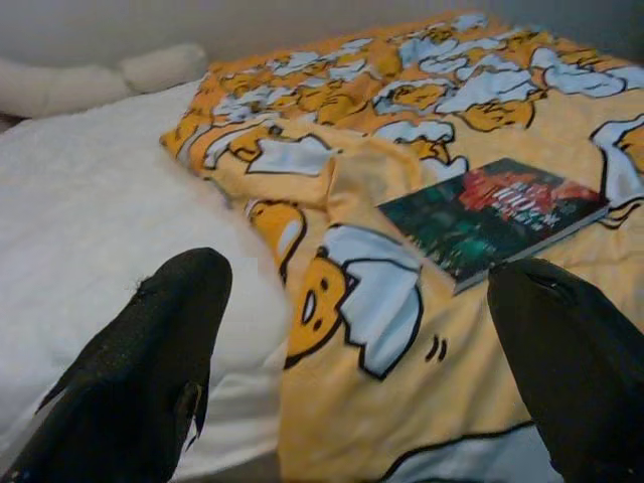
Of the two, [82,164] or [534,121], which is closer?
[534,121]

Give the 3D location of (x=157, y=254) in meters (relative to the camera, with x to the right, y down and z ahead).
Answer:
(-0.218, 0.012, 0.539)

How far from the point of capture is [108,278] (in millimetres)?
519

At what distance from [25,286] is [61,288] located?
0.217 ft

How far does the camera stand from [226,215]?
0.58 metres

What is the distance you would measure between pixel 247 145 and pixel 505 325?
0.53 metres

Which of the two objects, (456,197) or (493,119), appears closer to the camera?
(456,197)

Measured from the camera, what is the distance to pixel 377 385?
13.22 inches

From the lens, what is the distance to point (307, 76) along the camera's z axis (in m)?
1.06

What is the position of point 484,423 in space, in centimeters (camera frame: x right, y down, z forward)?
(13.1, 14.6, 33.7)

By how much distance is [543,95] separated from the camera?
26.04 inches

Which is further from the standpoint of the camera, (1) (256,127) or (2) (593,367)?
(1) (256,127)

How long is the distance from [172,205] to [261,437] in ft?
1.29

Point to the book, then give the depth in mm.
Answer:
(492, 216), 430 mm

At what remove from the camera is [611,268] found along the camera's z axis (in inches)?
14.88

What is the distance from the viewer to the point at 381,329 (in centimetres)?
34.7

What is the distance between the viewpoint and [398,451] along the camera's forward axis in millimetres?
338

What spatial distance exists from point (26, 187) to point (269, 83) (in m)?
0.61
